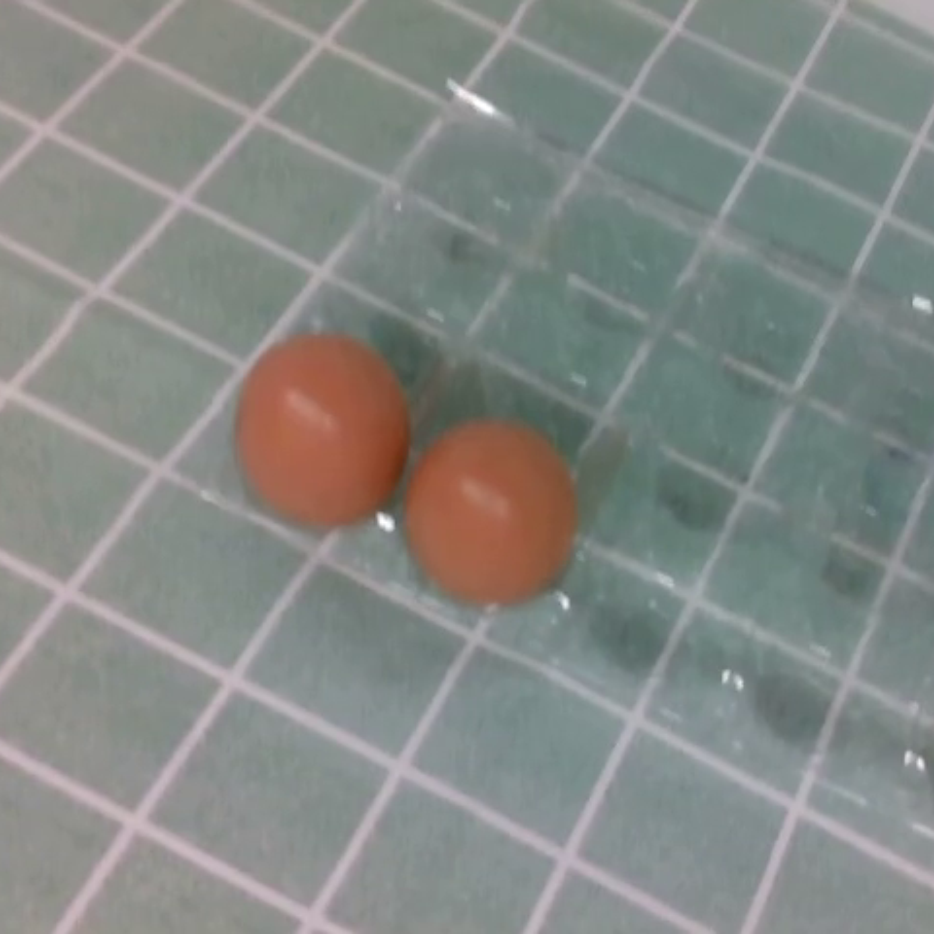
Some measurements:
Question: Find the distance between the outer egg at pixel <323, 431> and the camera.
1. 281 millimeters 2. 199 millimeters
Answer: 1.

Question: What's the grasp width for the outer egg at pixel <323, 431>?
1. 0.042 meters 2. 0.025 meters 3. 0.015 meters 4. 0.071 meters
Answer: 1.

